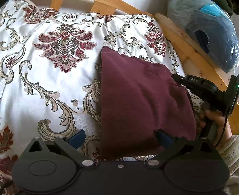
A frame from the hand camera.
Estimate the real-world distance between the wooden bed rail at 186,45 and the patterned bed cover at 49,84. Give it in millimeters. A rough figure will do.
=> 582 millimetres
Estimate depth: the patterned bed cover at 49,84. Give it in millimeters. A rough figure will do.
=> 178 millimetres
Which of pixel 176,148 and the wooden bed rail at 186,45 is at the greater distance from the camera?
=> the wooden bed rail at 186,45
From this vantage point, how far off is pixel 200,88, in millimeters? A rough figure will do.
=> 184 millimetres
Need to know the nearer one: pixel 93,62 or pixel 207,104.
=> pixel 207,104
Need the camera-distance difference: pixel 109,12 minus pixel 78,14. Give it in millimeters. A rough figure will do.
=> 93 millimetres
